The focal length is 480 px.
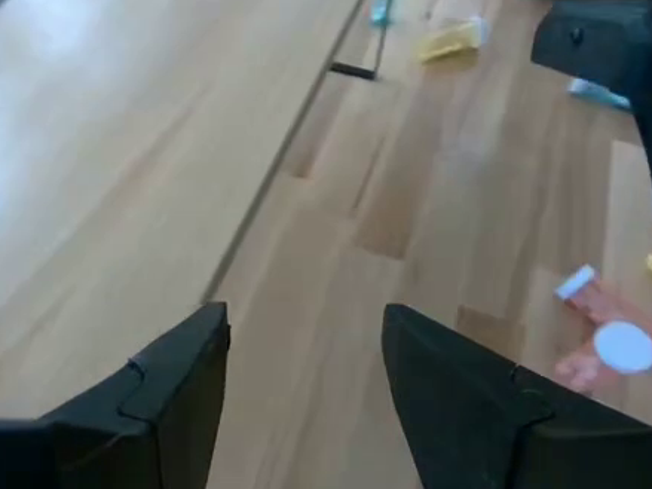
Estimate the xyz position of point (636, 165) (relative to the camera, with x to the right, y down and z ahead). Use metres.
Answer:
(0.245, -0.063, 0.410)

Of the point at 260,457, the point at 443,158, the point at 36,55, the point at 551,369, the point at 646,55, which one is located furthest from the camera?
the point at 443,158

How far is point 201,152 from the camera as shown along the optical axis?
0.210m

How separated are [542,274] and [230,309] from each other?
220mm

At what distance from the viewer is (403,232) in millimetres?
367

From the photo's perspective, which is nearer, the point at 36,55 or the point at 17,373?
the point at 17,373

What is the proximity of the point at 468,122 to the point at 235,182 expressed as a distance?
0.285 m

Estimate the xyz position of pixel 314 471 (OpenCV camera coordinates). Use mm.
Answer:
(-8, 132, 281)

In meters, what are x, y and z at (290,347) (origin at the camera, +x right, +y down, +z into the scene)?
(-0.024, 0.068, 0.317)

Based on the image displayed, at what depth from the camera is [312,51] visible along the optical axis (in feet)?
0.809

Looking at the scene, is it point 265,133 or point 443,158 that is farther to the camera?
point 443,158

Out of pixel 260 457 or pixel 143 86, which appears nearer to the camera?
pixel 143 86

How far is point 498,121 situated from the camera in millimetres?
429

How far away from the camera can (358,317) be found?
1.086 feet

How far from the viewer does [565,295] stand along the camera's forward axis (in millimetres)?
340

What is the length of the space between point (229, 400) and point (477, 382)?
0.825 ft

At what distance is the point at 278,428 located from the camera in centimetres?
29.1

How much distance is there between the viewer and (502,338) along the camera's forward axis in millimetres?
330

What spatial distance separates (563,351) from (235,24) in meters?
0.285

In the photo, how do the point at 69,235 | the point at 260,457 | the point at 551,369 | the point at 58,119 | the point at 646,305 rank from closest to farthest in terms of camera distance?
the point at 69,235, the point at 58,119, the point at 260,457, the point at 551,369, the point at 646,305

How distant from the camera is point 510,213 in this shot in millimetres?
381

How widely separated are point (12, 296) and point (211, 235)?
80mm

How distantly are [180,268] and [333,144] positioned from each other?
252 millimetres
